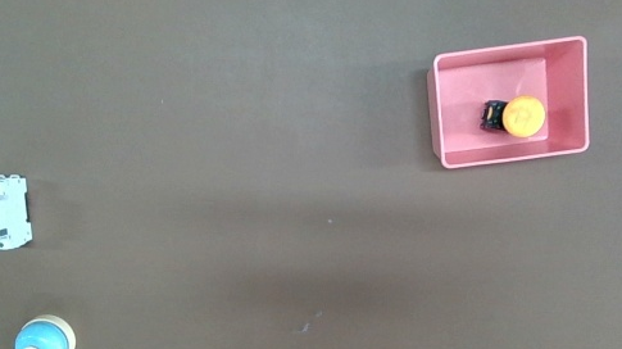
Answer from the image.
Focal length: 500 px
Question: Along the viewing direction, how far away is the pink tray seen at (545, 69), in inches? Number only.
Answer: 21.0

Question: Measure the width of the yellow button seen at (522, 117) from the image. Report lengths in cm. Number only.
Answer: 3.9

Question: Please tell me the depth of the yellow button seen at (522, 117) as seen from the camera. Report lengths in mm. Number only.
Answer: 466

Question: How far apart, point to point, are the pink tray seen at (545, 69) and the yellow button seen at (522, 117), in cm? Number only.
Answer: 10.8

